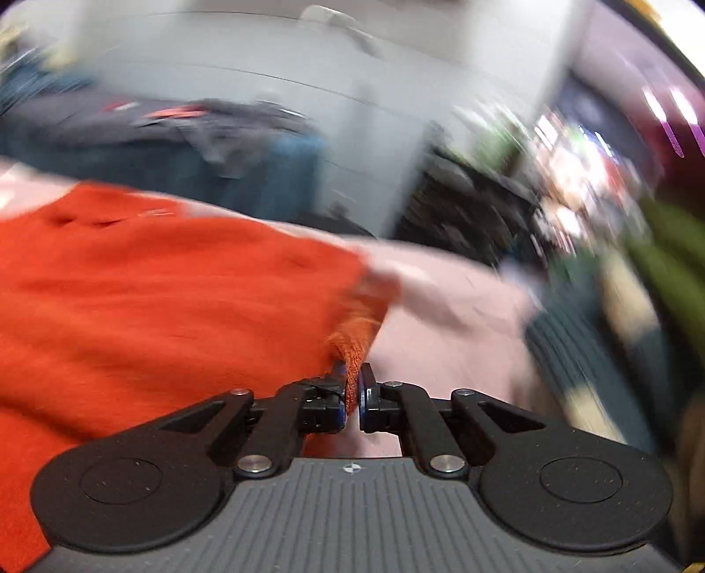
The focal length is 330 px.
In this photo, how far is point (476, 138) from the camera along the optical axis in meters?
0.858

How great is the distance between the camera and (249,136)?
2.475 ft

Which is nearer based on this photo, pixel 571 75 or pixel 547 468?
pixel 547 468

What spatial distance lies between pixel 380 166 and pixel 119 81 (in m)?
1.739

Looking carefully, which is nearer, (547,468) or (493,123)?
(547,468)

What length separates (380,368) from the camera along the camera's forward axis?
24.3 cm

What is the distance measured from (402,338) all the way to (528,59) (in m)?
1.377

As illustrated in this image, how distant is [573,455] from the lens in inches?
2.09

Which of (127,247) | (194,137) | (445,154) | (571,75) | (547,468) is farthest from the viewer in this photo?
(571,75)

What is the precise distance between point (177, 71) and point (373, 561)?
1961mm

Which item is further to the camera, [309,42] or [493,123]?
[309,42]

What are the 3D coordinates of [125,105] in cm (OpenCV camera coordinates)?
(-100.8, -83.5, 97.3)

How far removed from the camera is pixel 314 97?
122.2cm

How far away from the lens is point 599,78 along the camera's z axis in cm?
103.8

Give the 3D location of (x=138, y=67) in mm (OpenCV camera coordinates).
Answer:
(-1281, -1338, 1228)

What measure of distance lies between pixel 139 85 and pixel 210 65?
0.551 metres

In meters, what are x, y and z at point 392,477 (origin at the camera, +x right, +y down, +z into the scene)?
(0.006, 0.034, 0.055)

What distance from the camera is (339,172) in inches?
53.50

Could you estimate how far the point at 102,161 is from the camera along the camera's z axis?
710 millimetres

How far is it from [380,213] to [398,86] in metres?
0.568

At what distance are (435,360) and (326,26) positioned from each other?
1460 mm

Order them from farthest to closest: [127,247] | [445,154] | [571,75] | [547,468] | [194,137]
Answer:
[571,75] → [445,154] → [194,137] → [127,247] → [547,468]

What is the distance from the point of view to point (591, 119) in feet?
4.008
